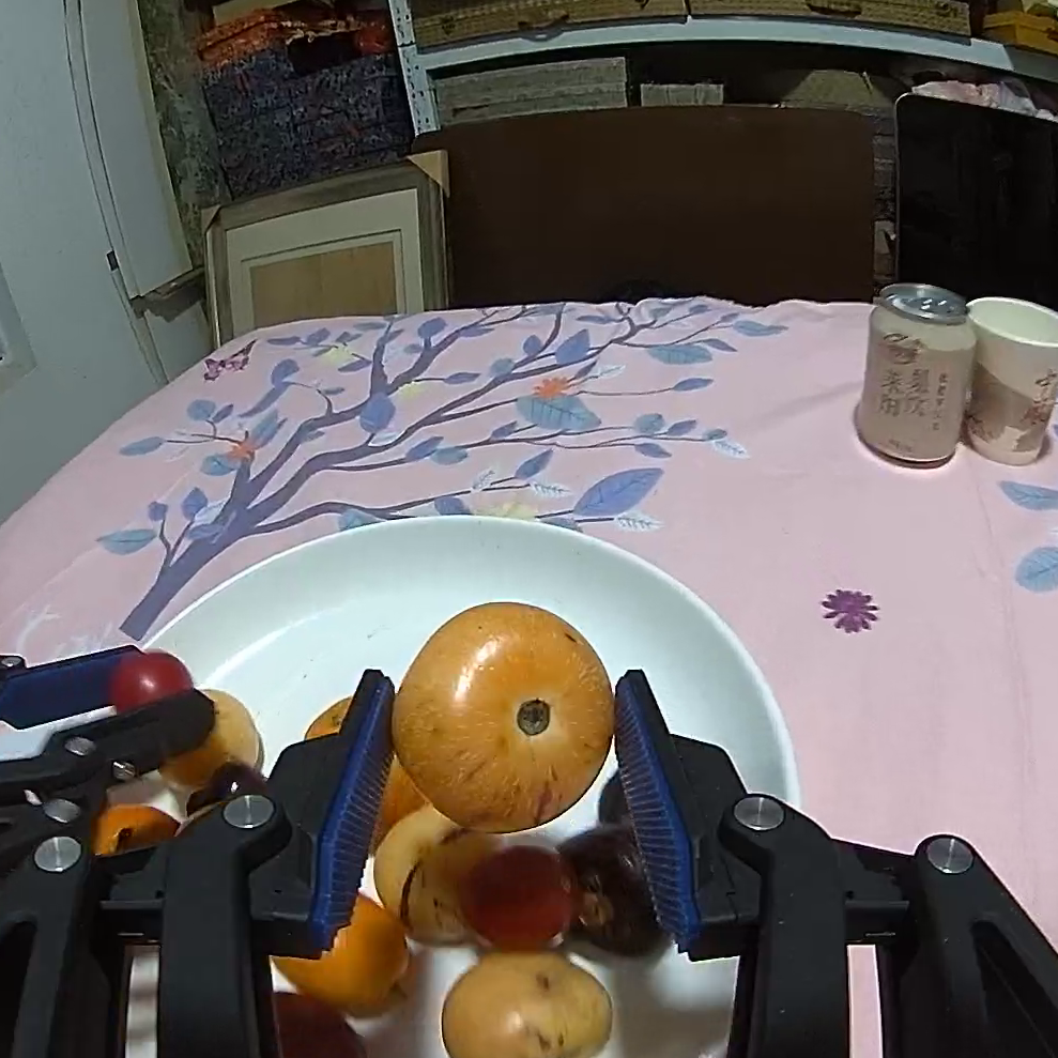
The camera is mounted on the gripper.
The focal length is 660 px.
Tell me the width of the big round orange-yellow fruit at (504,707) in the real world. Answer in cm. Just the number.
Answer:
4.2
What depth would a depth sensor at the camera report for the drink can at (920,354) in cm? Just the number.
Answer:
28.8
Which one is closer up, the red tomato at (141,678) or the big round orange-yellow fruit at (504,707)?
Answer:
big round orange-yellow fruit
